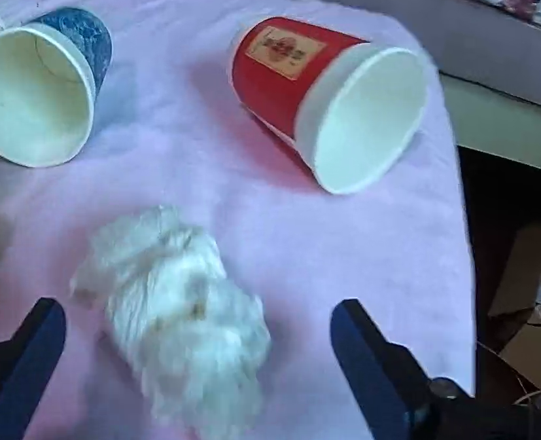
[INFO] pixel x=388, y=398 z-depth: 3 in.
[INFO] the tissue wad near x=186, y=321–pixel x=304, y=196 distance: 4 in.
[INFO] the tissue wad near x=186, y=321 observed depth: 4 in.
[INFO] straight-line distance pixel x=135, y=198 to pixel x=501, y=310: 26 in.
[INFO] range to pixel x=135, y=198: 7 in.
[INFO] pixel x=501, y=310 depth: 24 in.
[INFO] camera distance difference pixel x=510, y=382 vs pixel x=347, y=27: 11 in.
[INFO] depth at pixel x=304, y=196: 7 in.
